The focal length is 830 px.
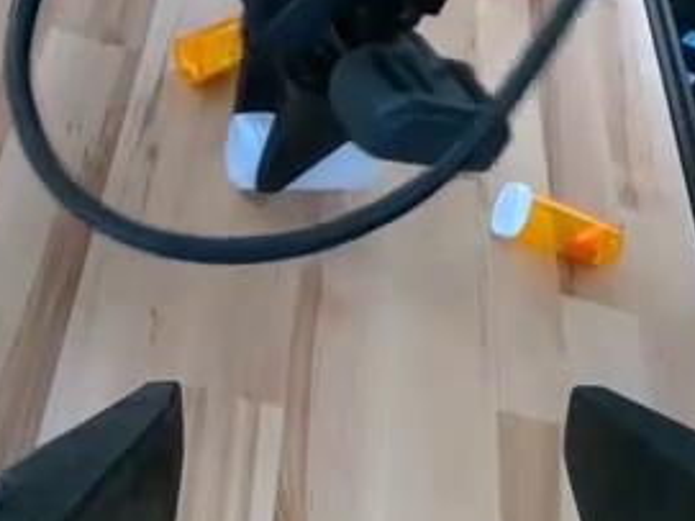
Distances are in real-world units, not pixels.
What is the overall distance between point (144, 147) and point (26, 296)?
92 millimetres

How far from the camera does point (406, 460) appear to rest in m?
0.333

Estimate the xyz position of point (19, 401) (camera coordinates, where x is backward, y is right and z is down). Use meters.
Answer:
(-0.290, -0.117, 0.050)

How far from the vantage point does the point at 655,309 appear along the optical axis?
1.409 ft

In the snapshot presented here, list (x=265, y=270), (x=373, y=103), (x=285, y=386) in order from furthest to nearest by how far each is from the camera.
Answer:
1. (x=265, y=270)
2. (x=285, y=386)
3. (x=373, y=103)

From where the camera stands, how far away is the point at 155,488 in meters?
0.090

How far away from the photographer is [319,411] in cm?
33.1

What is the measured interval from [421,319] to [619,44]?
0.282 meters

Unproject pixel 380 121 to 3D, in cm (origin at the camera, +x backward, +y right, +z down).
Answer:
(-27.6, 1.1, -4.5)

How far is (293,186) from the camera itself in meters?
0.378

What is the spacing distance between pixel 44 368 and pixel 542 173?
11.04 inches

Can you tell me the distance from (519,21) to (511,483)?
0.303 meters

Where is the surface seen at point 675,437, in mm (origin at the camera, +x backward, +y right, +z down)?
(-89, 35, 19)

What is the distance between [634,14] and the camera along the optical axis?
0.578 metres

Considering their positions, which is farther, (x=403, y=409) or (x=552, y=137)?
(x=552, y=137)

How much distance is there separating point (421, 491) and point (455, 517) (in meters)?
0.016

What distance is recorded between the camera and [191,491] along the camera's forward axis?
0.967 ft

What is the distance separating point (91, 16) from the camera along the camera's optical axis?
0.402 m

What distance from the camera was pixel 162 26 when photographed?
0.414 m

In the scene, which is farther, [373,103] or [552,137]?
[552,137]

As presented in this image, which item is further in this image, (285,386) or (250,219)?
(250,219)

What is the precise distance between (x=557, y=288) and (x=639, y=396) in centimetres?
6.3

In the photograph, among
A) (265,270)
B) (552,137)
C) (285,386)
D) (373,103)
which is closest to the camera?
(373,103)
